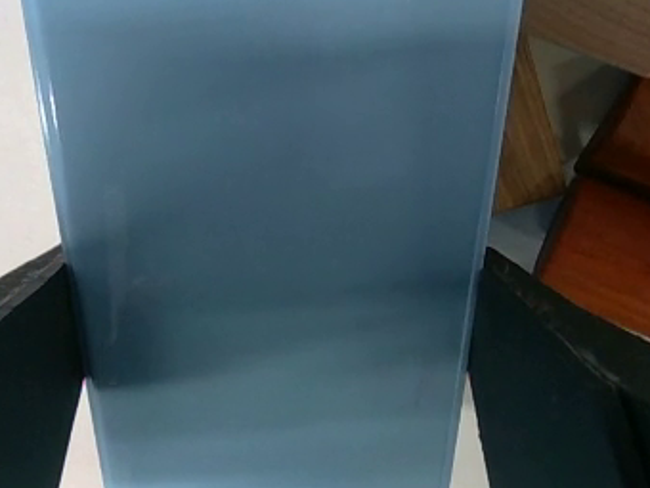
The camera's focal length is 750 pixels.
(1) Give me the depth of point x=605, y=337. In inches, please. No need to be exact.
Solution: 4 inches.
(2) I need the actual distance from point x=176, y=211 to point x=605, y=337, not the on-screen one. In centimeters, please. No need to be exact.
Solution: 6 centimeters.
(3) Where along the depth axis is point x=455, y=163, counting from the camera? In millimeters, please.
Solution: 114 millimeters.
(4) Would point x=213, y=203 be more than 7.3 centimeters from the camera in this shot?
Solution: Yep.
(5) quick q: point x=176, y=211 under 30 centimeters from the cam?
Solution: Yep.
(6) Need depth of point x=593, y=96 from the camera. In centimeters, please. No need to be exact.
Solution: 17 centimeters.
